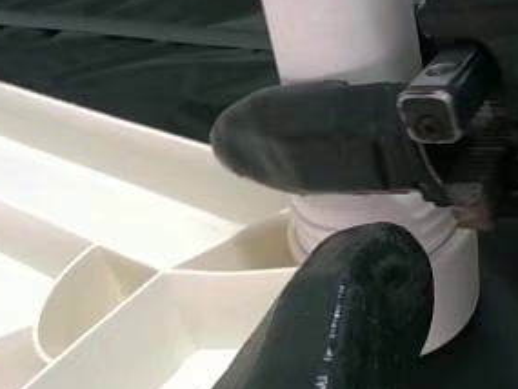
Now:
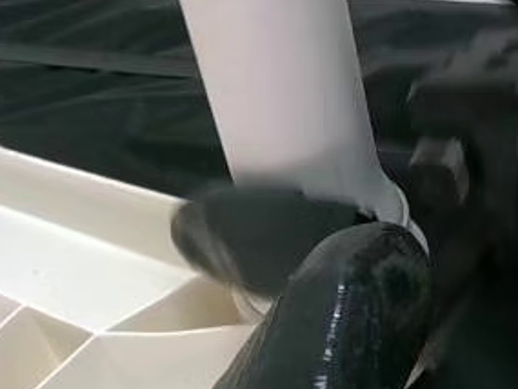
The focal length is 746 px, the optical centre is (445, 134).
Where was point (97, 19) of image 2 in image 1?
out of view
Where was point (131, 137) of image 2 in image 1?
[187, 99]
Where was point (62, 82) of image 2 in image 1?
[121, 51]
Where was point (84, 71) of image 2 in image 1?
[142, 41]
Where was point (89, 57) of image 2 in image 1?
[146, 28]
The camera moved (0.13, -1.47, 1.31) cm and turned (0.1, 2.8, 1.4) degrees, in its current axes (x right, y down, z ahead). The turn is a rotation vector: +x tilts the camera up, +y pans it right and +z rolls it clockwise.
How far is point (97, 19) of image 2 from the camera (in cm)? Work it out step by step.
Same point in image 1: out of view, so can't triangulate
Depth by eye ≈ 50.5 cm
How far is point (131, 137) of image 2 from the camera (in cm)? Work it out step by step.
Same point in image 1: (187, 99)
Lens distortion: small
Without the rotation = (187, 99) rotated by (-0.1, -2.8, -1.4) degrees = (145, 107)
Shift in y = 107 - 137 = -30 px
Pixels from centre = 107 - 134 = -27 px
Depth = (focal length * move down - pixels from centre * move ahead) / shift = (746 * (-1.47) - (-27) * 1.31) / (-30) = (-1096.62 - (-35.37)) / (-30) = -1061.25 / (-30) = 35.4 cm
